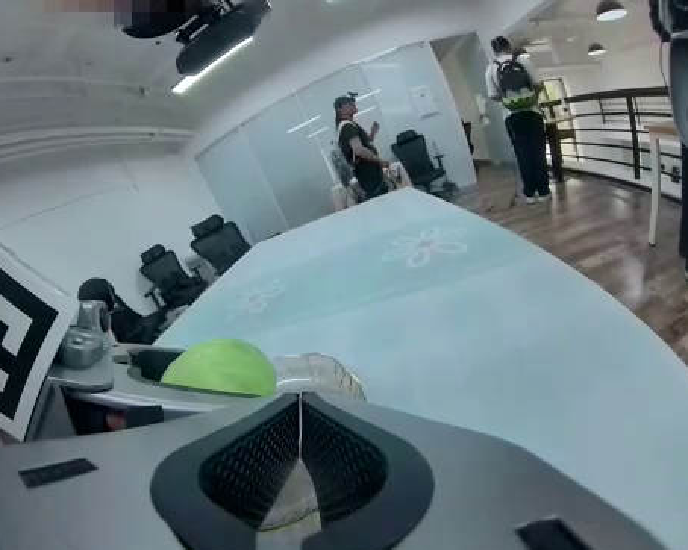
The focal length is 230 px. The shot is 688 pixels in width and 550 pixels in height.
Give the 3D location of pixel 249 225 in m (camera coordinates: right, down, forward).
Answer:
(-1.676, -0.911, 3.820)

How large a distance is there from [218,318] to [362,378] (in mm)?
374

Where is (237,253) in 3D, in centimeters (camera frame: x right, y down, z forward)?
(-97.4, -20.0, 194.9)

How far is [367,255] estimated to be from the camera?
0.447 metres

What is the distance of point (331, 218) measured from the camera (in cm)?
93.1

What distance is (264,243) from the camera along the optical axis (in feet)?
3.417

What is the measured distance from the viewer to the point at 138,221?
2257 mm

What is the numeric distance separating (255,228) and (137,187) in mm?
2029

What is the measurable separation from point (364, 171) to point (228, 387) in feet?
7.458

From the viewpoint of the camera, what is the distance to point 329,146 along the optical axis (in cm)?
329.0

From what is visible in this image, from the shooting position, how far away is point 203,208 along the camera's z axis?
3.375 m

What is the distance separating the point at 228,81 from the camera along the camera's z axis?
275.8 cm

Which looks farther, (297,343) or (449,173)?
(449,173)

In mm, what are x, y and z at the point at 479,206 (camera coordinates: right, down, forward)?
(1590, -784, 2496)

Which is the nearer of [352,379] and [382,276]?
[352,379]

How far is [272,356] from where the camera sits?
0.880 ft

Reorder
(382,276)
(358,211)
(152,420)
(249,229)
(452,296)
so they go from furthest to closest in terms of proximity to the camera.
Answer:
(249,229), (358,211), (382,276), (452,296), (152,420)

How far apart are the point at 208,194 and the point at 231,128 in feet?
4.061

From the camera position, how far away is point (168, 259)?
2345 millimetres

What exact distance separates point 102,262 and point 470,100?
6.340m

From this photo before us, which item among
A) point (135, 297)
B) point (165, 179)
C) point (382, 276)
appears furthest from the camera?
point (165, 179)

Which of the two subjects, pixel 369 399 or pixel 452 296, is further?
pixel 452 296

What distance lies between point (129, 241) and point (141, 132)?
5.061ft
